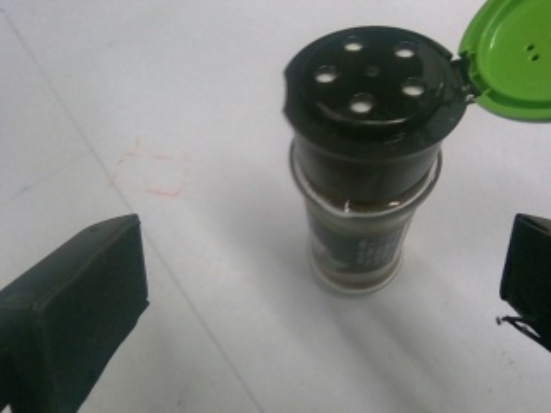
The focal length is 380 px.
> At what distance from the camera does the spot at (x=255, y=331) appear (m)? Return JSON.
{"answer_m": 0.16}
> how far behind the spot at (x=529, y=283), depth-wise, is the spot at (x=476, y=169) (m)? Return JSON.
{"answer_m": 0.10}
> the spot at (x=309, y=245) further than 0.3 meters from cam
Return JSON.
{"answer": false}
> So how far away from us is the spot at (x=360, y=195) in this picture (m)? Return JSON.
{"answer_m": 0.09}
> Checking: how far is the spot at (x=160, y=267) from my camera right now (m)? Return JSON.
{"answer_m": 0.18}
